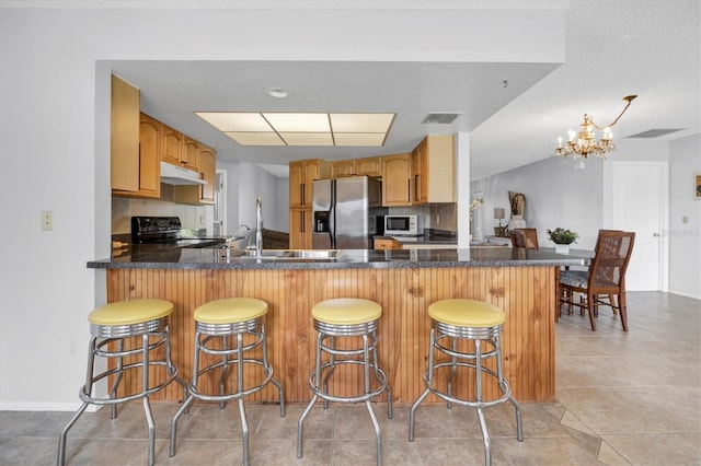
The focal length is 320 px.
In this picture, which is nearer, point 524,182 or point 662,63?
point 662,63

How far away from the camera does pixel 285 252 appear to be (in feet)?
8.50

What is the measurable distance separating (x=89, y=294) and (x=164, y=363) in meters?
0.65

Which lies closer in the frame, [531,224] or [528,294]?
[528,294]

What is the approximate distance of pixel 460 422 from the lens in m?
1.77

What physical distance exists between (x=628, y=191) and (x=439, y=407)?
5.10 metres

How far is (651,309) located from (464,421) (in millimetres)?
3801

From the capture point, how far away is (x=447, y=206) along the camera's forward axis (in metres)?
3.95

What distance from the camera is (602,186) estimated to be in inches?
194

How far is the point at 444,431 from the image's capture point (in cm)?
170

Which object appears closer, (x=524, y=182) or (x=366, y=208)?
(x=366, y=208)

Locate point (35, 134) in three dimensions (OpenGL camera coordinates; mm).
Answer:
(-1849, 582, -1878)

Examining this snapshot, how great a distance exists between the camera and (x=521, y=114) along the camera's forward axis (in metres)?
3.53

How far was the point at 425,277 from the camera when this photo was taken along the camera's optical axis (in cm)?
194

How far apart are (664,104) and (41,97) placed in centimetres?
522

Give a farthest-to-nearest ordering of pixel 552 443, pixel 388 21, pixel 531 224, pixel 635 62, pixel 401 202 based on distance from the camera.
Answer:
pixel 531 224 > pixel 401 202 > pixel 635 62 > pixel 388 21 > pixel 552 443

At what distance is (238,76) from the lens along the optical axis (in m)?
2.10

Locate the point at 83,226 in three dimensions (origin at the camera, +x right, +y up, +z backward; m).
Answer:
(-1.57, 0.04, -1.88)

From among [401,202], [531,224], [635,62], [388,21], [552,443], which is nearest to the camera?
[552,443]

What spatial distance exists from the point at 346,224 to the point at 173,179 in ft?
7.47

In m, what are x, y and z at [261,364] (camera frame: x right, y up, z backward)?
(-0.53, -0.79, -1.90)

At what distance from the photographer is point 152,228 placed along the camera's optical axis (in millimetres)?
3346

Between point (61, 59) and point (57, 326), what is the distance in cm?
158
